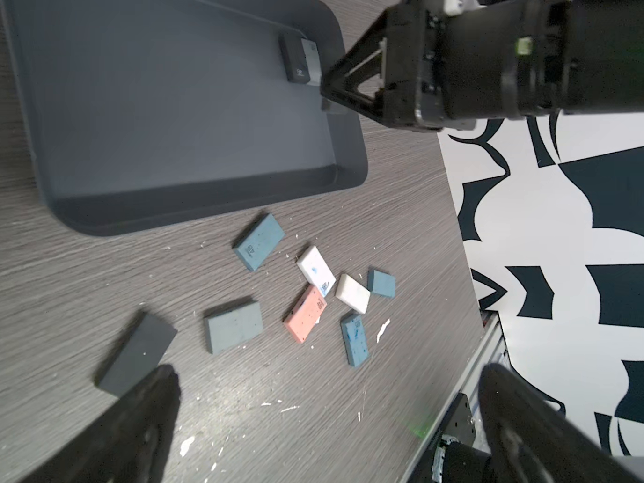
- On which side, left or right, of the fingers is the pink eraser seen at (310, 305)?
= left
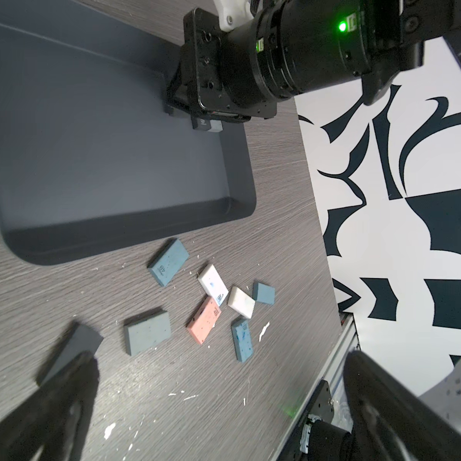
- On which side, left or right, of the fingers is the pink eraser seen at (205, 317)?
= left
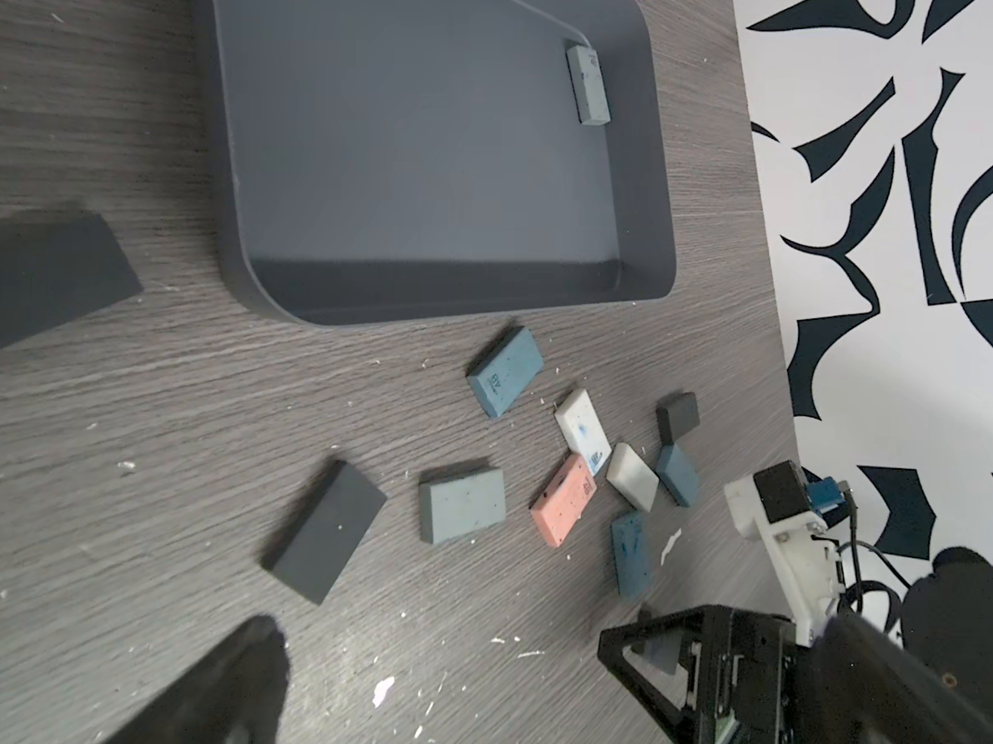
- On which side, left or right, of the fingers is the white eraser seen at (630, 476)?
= right
